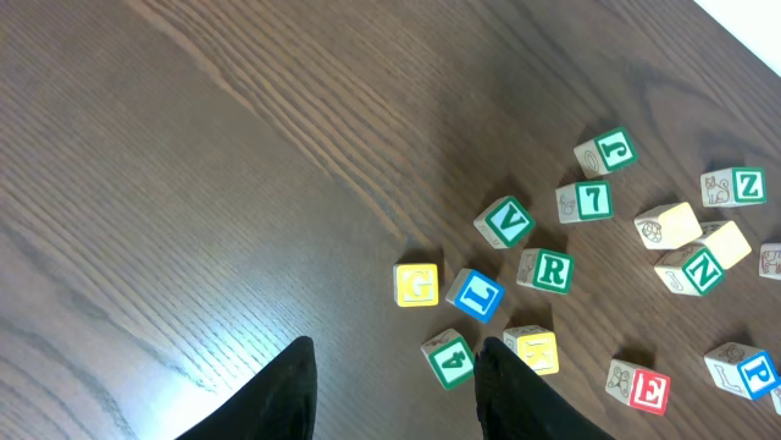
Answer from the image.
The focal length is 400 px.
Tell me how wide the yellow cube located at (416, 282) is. ~3.1 cm
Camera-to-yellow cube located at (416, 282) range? ~29.1 cm
